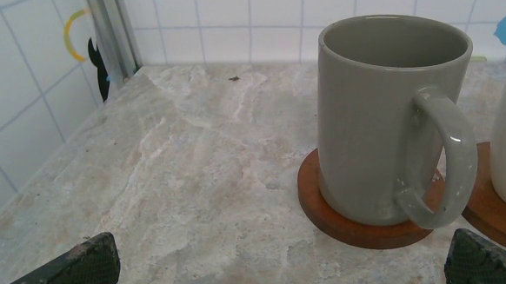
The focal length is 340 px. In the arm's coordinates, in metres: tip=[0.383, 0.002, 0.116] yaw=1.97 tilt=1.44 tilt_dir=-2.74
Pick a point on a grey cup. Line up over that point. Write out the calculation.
Grey cup: pixel (382, 123)
Spot straight below the gripper: below the image
Gap right in the image ≈ 0.052 m
Gap up in the image ≈ 0.084 m
Image right, in the arm's axes = (cos(yaw), sin(yaw)) = (cos(1.97), sin(1.97)) = (-0.389, 0.921)
Image up, in the arm's axes = (-sin(yaw), cos(yaw)) = (-0.921, -0.389)
Move = gap right × image right + gap up × image up = 0.052 × (-0.389, 0.921) + 0.084 × (-0.921, -0.389) = (-0.098, 0.015) m
Target = tip + move = (0.383, 0.002) + (-0.098, 0.015) = (0.285, 0.017) m
Distance to move = √((-0.098)² + 0.015²) = 0.099 m
Already lined up (within 0.02 m)? 0.099 ≥ 0.02, so no
